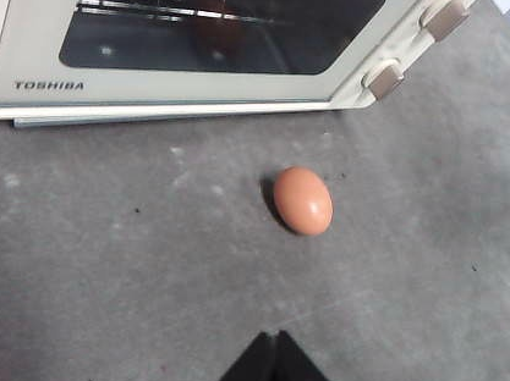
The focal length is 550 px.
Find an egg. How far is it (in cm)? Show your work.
Pixel: (302, 200)
Opposite edges: (302, 167), (302, 235)
Size in pixels = 235 - 167 = 68 px
Real size ≈ 5.5 cm
Distance = focal length · real size / size in pixels = 550 · 5.5 / 68 = 44.5 cm
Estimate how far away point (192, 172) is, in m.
0.43
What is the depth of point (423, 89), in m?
0.70
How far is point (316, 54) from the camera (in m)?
0.44
